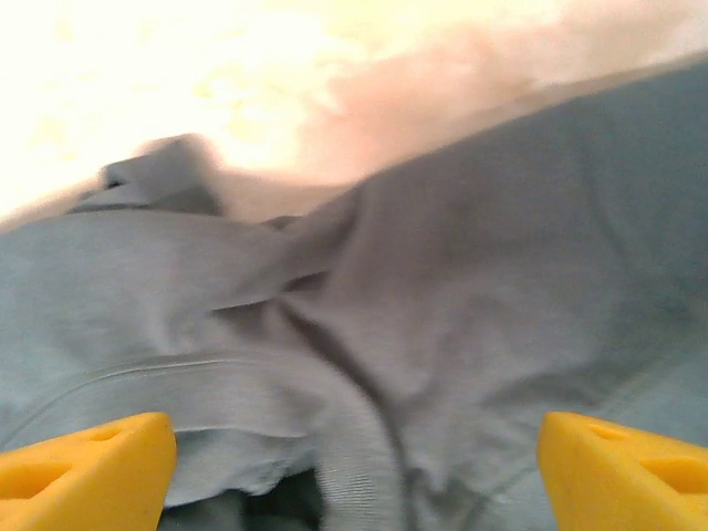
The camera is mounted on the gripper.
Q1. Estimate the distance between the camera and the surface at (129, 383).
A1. 16.8 centimeters

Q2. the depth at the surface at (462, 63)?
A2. 19.5 centimeters

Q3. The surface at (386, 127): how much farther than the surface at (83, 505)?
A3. 13.7 centimeters

